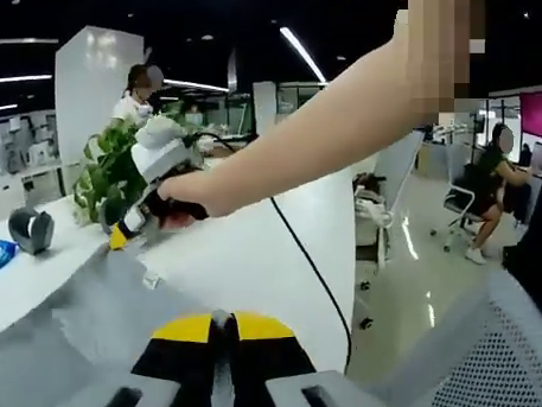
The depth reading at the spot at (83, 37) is 2.12 meters.
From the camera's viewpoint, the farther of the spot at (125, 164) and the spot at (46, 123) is the spot at (46, 123).
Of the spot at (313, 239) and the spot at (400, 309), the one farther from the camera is the spot at (400, 309).
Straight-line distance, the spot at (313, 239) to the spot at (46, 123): 6.11 meters.
